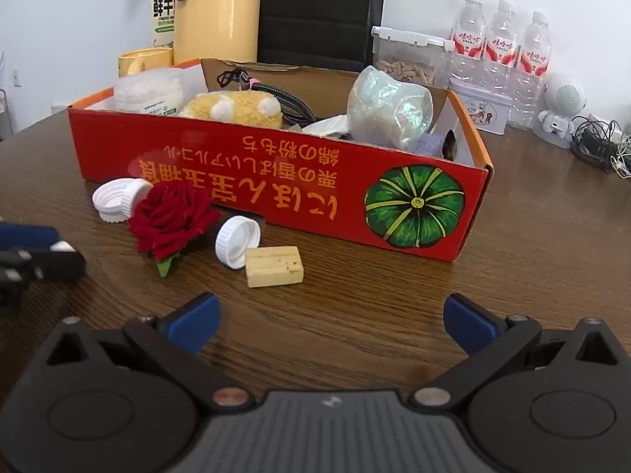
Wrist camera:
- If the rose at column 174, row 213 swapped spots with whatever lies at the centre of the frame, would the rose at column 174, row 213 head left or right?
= right
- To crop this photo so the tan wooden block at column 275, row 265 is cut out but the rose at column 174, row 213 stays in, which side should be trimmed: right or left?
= right
